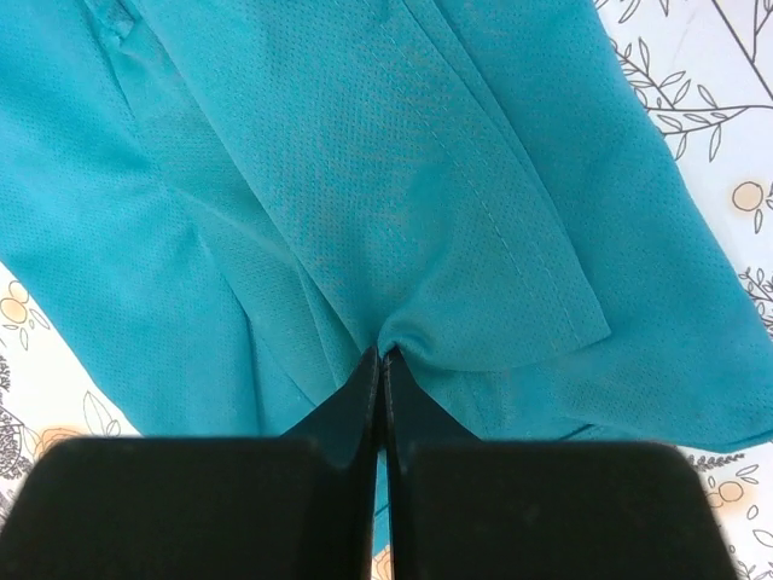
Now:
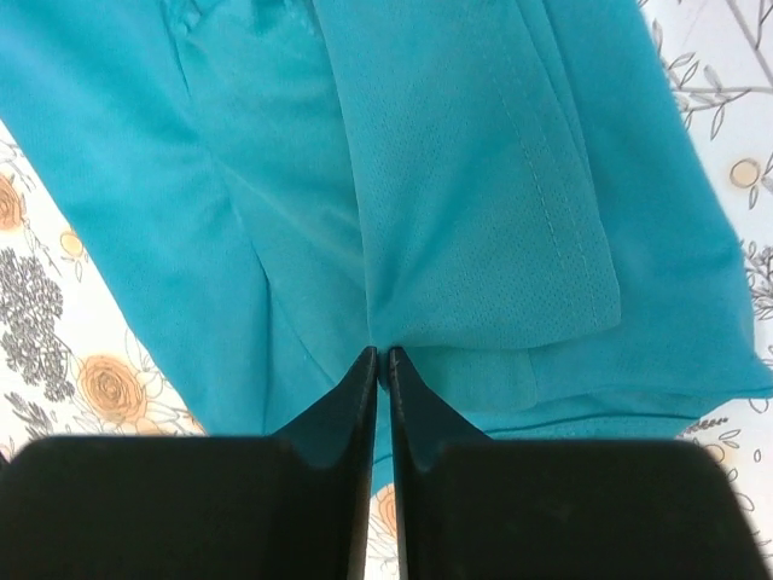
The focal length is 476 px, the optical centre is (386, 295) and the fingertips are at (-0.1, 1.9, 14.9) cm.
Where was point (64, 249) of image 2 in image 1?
[6, 316]
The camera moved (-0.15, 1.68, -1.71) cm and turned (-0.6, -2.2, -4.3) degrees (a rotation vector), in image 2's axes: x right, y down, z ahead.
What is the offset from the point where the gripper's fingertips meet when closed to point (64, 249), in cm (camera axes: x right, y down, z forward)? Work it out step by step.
Same point in image 1: (6, 316)
Lens distortion: small
With the camera's turn undone = (6, 316) rotated by (0.6, 2.2, 4.3) degrees = (35, 283)
Disparity in y = 283 - 249 = 34 px
Pixels from centre = 283 - 295 = -12 px
Depth = (focal length · move down - pixels from centre · move ahead) / disparity = (476 · 1.68 - (-12) · (-1.71)) / 34 = (799.68 - 20.52) / 34 = 779.16 / 34 = 22.9 cm
Right of the camera ≈ -15.7 cm
Down from the camera ≈ -2.2 cm
From the fingertips = (right, down, depth) - fingertips = (-15.7, -2.2, 22.9) - (-0.1, 1.9, 14.9) = (-15.6, -4.1, 8.0) cm
Is that point where the fingertips would close? no
